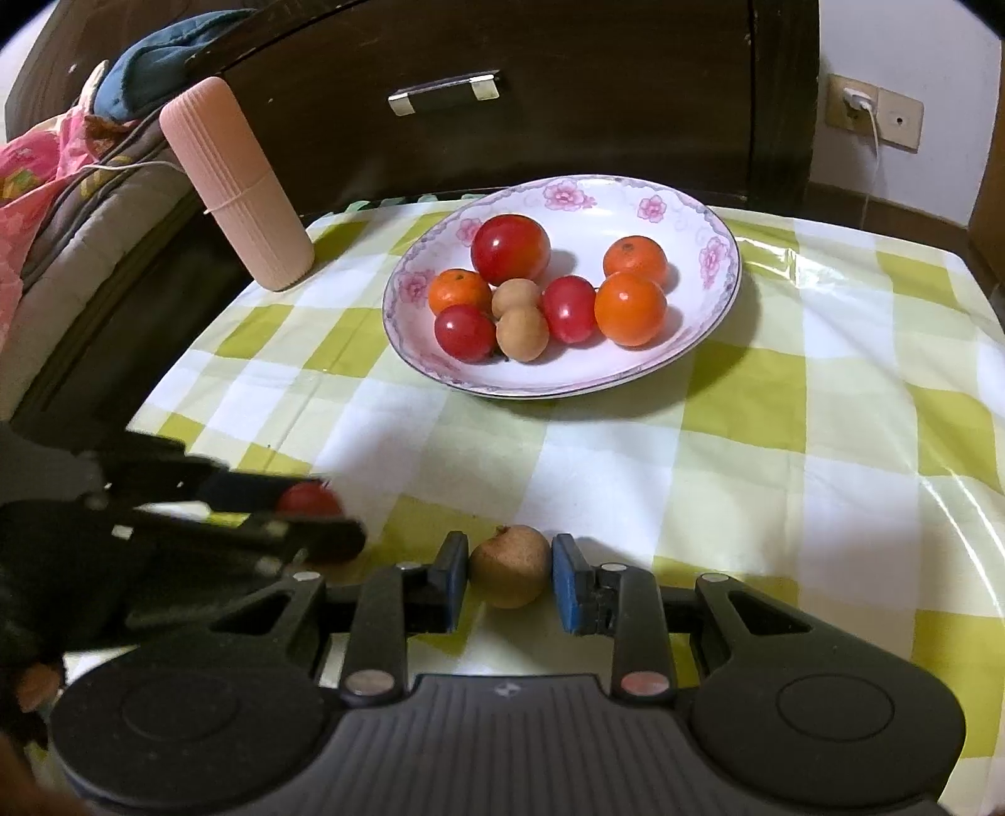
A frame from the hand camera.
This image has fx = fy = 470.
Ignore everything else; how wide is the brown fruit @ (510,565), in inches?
1.0
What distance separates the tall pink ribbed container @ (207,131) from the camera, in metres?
0.222
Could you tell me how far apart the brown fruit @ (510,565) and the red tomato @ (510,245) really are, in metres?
0.166
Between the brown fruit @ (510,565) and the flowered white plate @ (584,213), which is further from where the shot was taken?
flowered white plate
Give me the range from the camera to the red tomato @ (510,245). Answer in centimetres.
22.8
